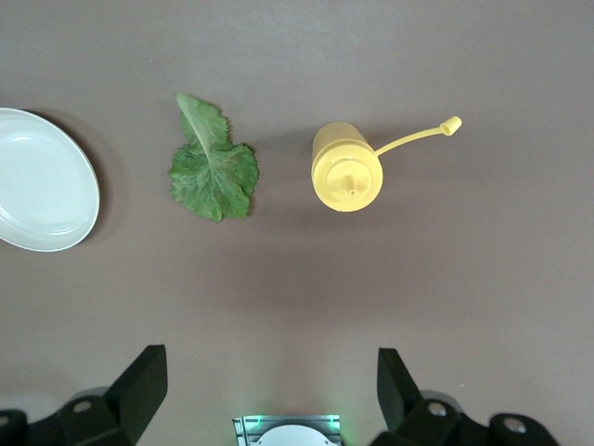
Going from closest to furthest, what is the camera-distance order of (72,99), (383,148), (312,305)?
(383,148) → (72,99) → (312,305)

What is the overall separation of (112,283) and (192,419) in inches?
12.12

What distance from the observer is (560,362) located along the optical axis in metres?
0.582

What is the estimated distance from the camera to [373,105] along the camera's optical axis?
1.455 ft

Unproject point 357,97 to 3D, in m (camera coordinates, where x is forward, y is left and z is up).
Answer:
(0.440, -0.072, 0.156)

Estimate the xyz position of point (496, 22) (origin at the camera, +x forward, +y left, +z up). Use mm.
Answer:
(403, -223, 228)

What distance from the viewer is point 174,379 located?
2.078ft

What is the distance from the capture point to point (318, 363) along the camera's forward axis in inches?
23.81

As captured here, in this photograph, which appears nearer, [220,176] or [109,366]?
[220,176]

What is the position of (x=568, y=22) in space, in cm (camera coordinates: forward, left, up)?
(40.0, -30.2, 22.6)

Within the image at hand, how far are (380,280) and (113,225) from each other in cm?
40.3

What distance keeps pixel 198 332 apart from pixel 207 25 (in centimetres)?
45.0

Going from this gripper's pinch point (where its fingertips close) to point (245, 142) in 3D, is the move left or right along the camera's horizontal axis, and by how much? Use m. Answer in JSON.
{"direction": "left", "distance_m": 0.059}

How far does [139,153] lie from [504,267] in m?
0.539

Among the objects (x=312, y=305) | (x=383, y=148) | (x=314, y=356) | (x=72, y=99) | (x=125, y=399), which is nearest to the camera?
(x=125, y=399)

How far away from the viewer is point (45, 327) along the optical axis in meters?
0.602

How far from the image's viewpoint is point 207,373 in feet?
2.051

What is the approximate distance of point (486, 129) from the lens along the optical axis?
17.65 inches

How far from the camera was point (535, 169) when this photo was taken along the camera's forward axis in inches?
18.28

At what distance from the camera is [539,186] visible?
0.473 metres

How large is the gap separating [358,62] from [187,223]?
31.5 cm

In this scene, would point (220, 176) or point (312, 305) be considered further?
point (312, 305)

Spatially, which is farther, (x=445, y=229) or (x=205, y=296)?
(x=205, y=296)

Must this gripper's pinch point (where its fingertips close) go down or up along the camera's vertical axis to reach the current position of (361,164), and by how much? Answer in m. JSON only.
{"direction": "up", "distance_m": 0.109}

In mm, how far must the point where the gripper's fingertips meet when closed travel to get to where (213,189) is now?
347

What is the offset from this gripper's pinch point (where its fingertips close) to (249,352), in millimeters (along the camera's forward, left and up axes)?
(439, 73, -156)

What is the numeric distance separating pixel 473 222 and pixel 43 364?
2.480 feet
